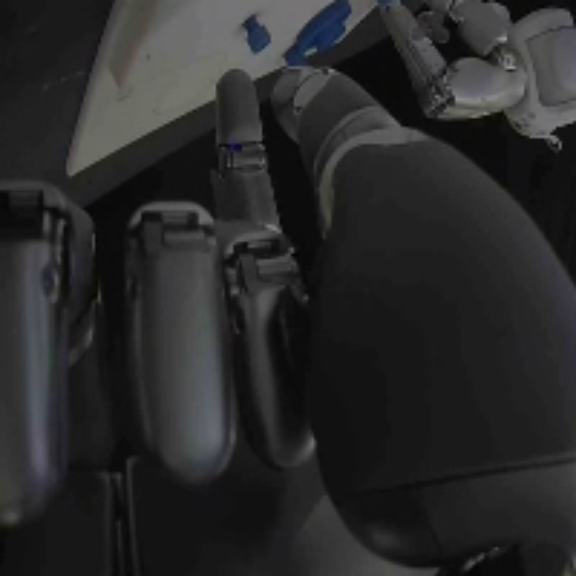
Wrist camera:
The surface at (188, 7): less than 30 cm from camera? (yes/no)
Yes
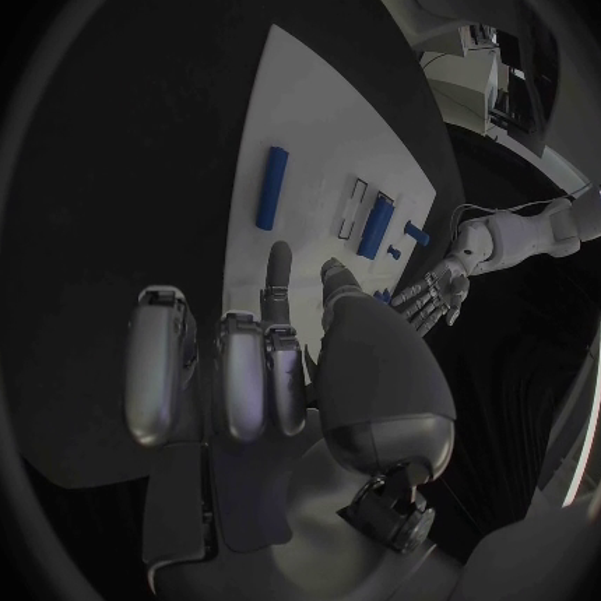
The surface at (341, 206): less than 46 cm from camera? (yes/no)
Yes
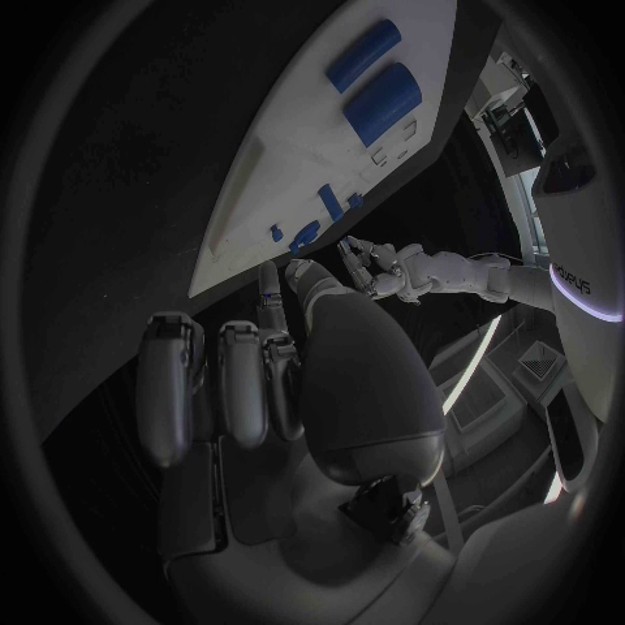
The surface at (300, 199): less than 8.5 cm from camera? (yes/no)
No
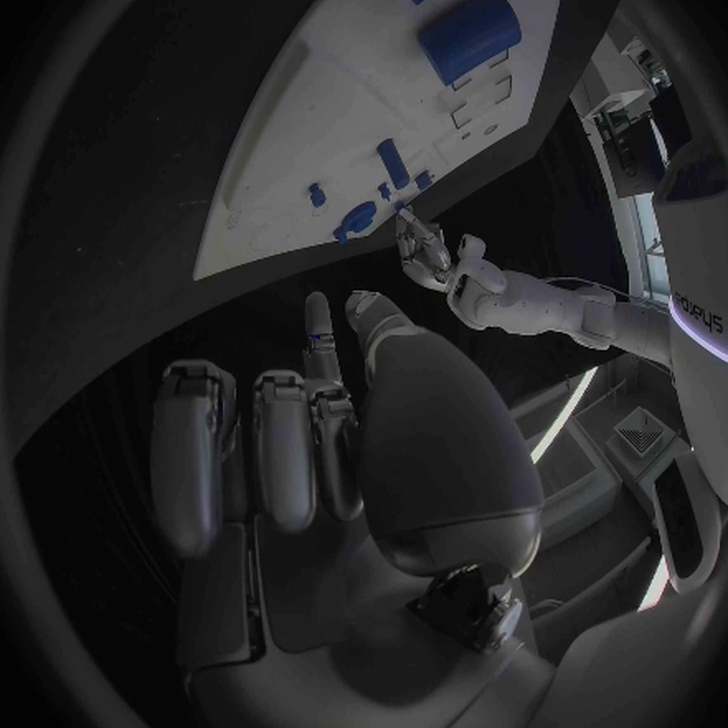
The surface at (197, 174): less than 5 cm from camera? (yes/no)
No
